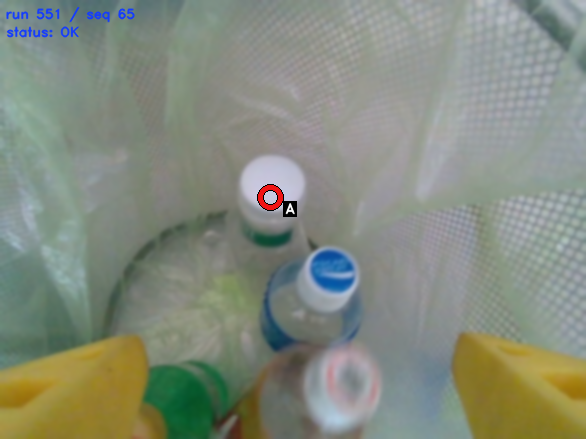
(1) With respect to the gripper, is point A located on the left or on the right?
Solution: Pretty sure it's left.
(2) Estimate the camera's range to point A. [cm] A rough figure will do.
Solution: Close to 20 centimetres.
